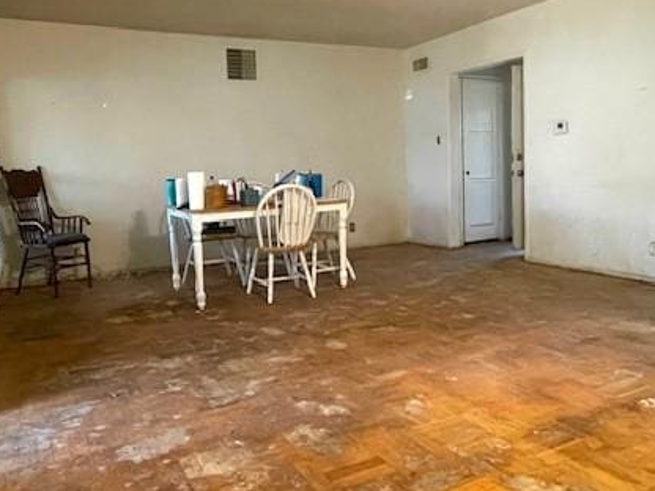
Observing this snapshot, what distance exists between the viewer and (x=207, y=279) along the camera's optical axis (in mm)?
4946

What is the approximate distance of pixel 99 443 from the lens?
6.41 ft

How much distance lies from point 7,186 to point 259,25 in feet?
9.02

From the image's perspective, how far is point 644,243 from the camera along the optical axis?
4332 millimetres

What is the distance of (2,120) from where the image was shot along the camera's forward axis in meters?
4.71

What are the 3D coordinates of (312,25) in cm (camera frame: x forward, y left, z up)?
(536, 15, 221)

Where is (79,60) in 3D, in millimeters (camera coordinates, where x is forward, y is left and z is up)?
(4958, 2333, 1742)

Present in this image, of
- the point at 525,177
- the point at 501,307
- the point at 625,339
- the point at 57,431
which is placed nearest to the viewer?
the point at 57,431

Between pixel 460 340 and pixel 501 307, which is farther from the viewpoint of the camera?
pixel 501 307

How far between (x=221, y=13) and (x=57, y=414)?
377 cm

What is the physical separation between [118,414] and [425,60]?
5.39 m

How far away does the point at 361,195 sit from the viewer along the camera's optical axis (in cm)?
660

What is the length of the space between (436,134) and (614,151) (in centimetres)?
220

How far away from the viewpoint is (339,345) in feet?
9.72

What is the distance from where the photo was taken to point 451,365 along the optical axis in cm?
263

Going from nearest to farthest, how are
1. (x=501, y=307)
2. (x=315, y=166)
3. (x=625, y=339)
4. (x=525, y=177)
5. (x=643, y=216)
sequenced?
(x=625, y=339)
(x=501, y=307)
(x=643, y=216)
(x=525, y=177)
(x=315, y=166)

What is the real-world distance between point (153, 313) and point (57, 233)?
1579 millimetres

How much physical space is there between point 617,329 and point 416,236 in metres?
3.76

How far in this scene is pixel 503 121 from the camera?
6612 mm

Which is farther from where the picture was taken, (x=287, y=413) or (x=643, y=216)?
(x=643, y=216)

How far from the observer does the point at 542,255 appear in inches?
205

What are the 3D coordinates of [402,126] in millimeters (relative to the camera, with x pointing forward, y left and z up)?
(6782, -929, 1493)

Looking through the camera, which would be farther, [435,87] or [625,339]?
[435,87]
